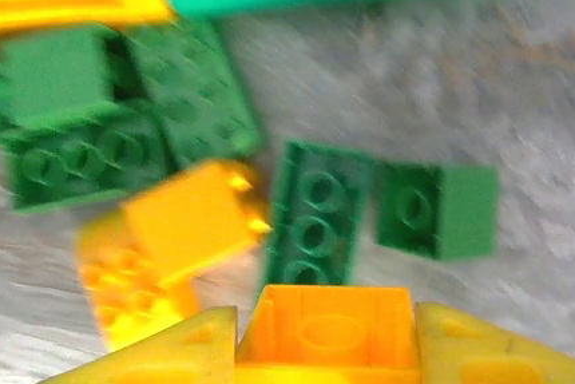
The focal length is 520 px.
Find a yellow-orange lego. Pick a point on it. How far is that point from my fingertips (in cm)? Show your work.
Where the fingertips would meet: pixel (326, 336), depth ≈ 9.3 cm
Yellow-orange lego: pixel (203, 217), depth ≈ 17.9 cm
Ahead = object depth − fingertip depth = 17.9 − 9.3 = 8.6 cm
Right of the fingertips ≈ -4.1 cm
Down from the fingertips ≈ -0.8 cm
Straight-line distance = √(ahead² + right² + down²) = √(8.6² + (-4.1)² + (-0.8)²) = 9.6 cm
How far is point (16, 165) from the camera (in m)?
0.202
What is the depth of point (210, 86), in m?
0.192
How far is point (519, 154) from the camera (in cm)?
19.4
